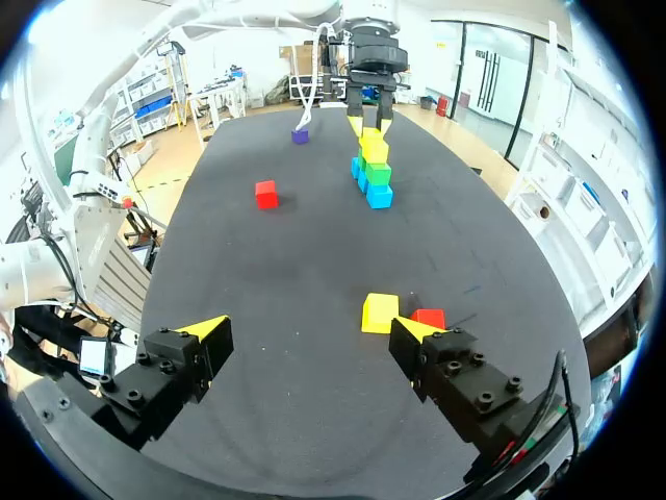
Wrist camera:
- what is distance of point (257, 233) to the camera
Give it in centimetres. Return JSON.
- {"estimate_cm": 29.6}
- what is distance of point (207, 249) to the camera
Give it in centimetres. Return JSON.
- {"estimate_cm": 27.7}
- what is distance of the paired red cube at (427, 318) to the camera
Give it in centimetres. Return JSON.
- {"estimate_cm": 18.2}
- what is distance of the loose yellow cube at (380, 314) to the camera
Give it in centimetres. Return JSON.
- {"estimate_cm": 18.8}
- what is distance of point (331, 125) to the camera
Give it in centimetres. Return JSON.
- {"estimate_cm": 57.5}
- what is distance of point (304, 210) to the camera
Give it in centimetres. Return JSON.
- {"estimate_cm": 32.6}
